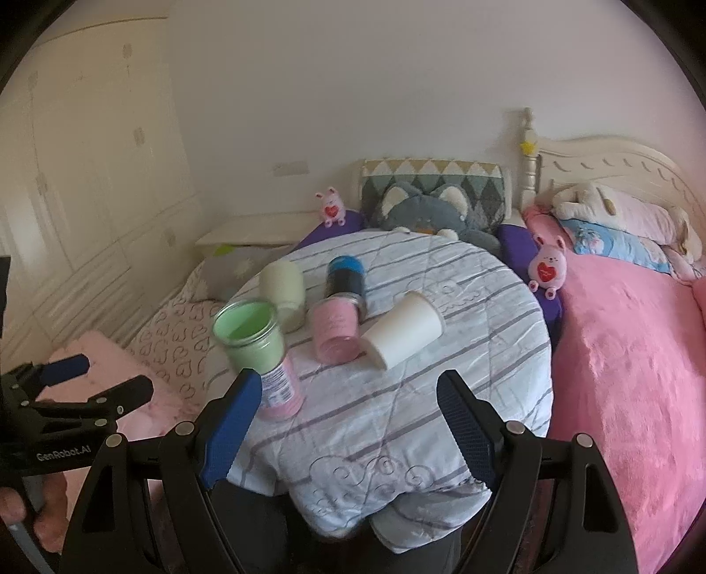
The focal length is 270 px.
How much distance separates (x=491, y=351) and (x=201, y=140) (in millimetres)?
2154

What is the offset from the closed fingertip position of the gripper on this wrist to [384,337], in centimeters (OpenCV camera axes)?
(3.9, 0.3, 17.8)

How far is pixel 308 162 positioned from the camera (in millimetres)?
1427

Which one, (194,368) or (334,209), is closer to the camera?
(194,368)

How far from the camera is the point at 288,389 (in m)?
0.266

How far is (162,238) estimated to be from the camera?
1.620m

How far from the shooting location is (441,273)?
0.481m

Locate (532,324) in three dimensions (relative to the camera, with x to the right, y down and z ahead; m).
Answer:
(0.277, 0.034, 0.342)

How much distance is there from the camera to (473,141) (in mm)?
1034

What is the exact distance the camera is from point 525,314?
14.19 inches

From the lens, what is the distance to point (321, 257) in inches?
23.29

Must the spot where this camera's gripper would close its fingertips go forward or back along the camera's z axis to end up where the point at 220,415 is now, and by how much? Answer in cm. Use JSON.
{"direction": "back", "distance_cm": 4.9}

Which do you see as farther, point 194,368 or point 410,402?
point 194,368

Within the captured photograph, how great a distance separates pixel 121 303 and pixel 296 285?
1726 millimetres

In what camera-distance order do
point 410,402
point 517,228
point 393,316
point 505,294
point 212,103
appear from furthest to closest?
point 212,103, point 517,228, point 505,294, point 393,316, point 410,402

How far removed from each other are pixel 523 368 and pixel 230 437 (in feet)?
1.106

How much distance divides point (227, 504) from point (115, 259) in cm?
173.4

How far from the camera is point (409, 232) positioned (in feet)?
2.087

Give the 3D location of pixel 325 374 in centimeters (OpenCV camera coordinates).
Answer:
(-2.9, 9.1, 33.5)

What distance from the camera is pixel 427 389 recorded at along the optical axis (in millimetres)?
292

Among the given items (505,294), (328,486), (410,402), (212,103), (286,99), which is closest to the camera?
(328,486)

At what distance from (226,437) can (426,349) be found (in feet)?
0.996

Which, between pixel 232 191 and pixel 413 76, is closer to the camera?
pixel 413 76

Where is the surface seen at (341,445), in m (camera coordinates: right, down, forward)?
(-0.007, 0.149, 0.255)

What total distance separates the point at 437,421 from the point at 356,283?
228mm

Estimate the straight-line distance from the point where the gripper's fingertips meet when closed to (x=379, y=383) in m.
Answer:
0.197

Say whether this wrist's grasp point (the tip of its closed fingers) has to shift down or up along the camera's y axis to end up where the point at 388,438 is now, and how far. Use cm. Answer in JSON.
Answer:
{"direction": "down", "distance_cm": 10.3}
